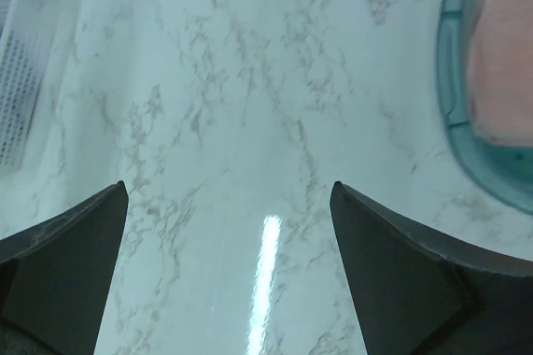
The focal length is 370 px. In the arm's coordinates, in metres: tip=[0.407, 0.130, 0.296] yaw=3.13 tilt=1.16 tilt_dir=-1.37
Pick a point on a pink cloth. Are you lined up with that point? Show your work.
Pink cloth: pixel (500, 49)
Spot straight below the gripper: (342, 220)
Gap right in the picture ≈ 0.154 m
Gap up in the picture ≈ 0.137 m
Picture right, in the arm's axes = (cos(yaw), sin(yaw)) = (cos(3.13), sin(3.13)) = (-1.000, 0.012)
Picture up, in the arm's axes = (-sin(yaw), cos(yaw)) = (-0.012, -1.000)
Move = gap right · picture right + gap up · picture up = 0.154 · (-1.000, 0.012) + 0.137 · (-0.012, -1.000) = (-0.156, -0.135) m
New position = tip + move = (0.407, 0.130) + (-0.156, -0.135) = (0.251, -0.005) m
Length of the move = √((-0.156)² + (-0.135)²) = 0.206 m
Lined up (within 0.02 m)? 0.206 ≥ 0.02, so no
